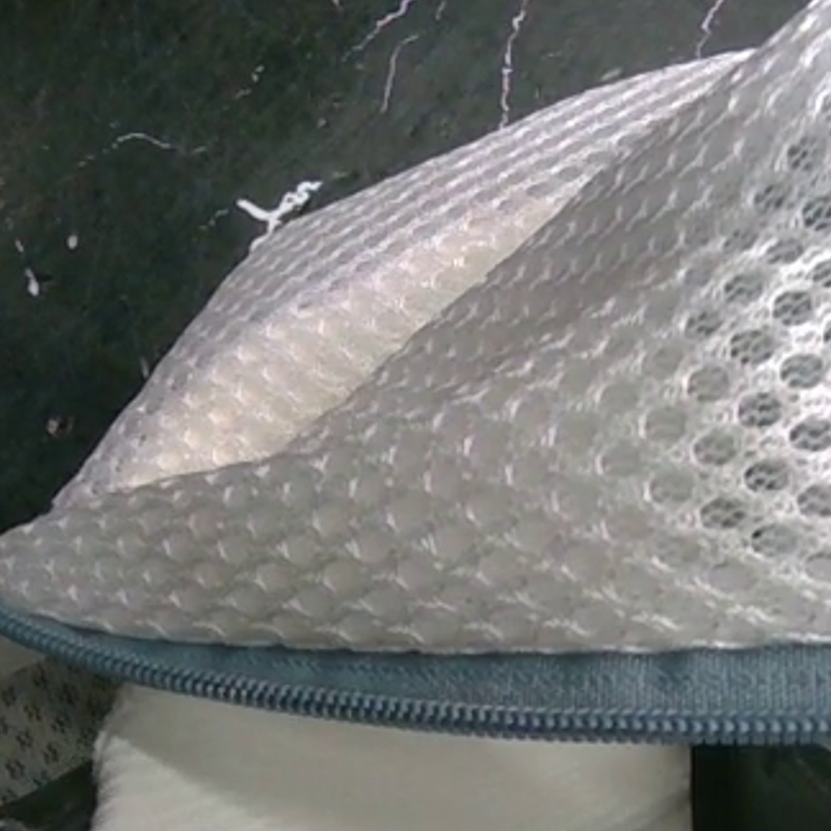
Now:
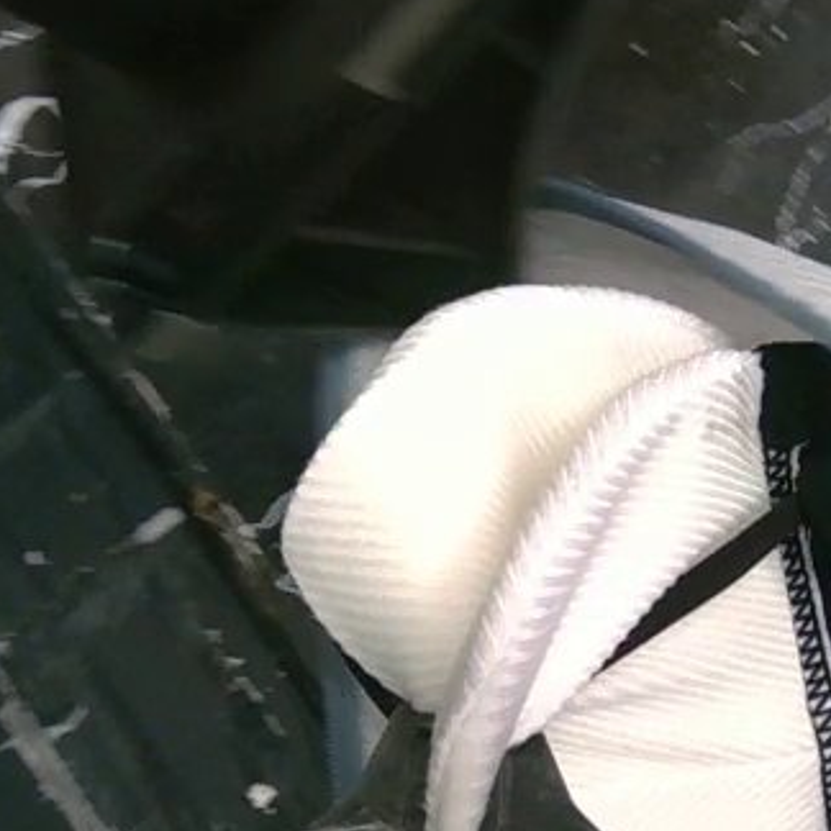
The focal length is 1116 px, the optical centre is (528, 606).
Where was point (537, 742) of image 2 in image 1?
moved
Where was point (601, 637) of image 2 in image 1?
moved
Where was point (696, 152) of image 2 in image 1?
[322, 51]
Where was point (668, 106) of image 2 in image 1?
out of view
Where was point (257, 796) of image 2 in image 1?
out of view
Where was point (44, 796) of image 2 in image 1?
out of view
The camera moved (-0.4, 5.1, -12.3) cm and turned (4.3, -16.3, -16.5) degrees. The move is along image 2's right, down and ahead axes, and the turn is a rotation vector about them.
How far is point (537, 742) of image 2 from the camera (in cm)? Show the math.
In image 1: it moved, so can't triangulate
Estimated depth ≈ 12.7 cm
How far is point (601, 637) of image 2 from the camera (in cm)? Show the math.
In image 1: it moved, so can't triangulate
Estimated depth ≈ 13.5 cm
